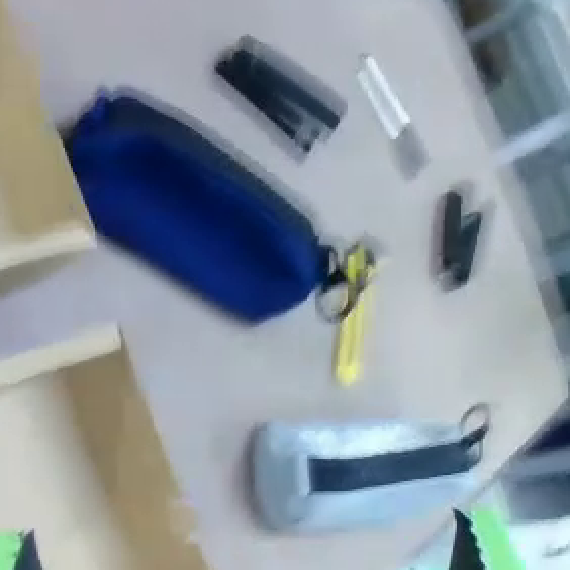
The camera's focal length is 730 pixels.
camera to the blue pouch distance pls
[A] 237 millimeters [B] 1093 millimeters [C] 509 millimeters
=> C
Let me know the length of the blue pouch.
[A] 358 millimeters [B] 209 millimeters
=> B
